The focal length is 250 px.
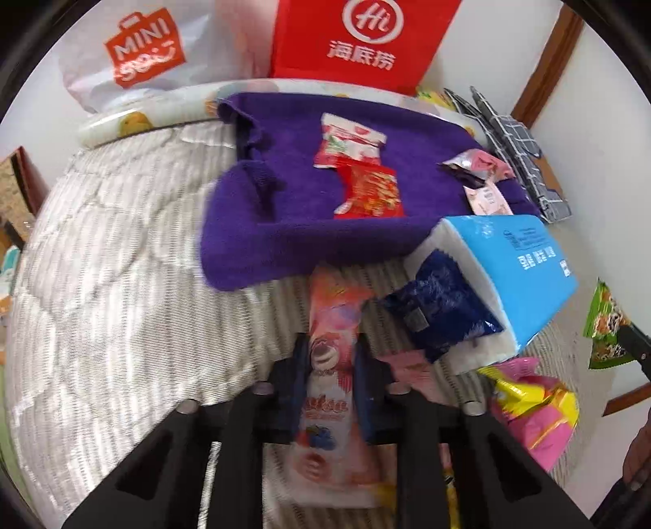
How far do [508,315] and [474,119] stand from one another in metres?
0.461

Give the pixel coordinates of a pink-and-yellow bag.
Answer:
(537, 407)

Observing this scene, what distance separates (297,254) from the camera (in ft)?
0.426

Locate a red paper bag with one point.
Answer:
[362,41]

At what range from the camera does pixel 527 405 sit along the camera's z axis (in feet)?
0.281

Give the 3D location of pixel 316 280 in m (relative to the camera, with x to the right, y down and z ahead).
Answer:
(-0.008, 0.002, 0.142)

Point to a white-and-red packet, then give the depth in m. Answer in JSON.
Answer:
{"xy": [350, 143], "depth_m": 0.201}

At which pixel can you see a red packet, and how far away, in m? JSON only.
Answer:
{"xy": [372, 191], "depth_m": 0.170}

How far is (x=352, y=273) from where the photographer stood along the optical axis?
0.161 metres

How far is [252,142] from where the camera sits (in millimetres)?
180

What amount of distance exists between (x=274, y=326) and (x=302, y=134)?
7.80 inches

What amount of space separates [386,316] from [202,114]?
279 millimetres

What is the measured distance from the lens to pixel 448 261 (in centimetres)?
12.2

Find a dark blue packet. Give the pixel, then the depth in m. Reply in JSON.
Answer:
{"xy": [440, 309], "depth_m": 0.124}

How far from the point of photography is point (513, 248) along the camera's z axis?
0.126m

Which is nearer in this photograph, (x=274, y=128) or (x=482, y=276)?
(x=482, y=276)

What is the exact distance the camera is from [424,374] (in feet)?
0.436

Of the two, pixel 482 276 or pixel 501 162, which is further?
pixel 501 162

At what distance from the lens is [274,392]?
0.255ft

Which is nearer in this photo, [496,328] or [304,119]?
[496,328]

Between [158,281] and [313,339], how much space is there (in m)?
0.103

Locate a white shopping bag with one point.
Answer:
(143, 49)

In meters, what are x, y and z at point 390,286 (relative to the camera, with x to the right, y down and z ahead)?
(0.040, 0.006, 0.165)
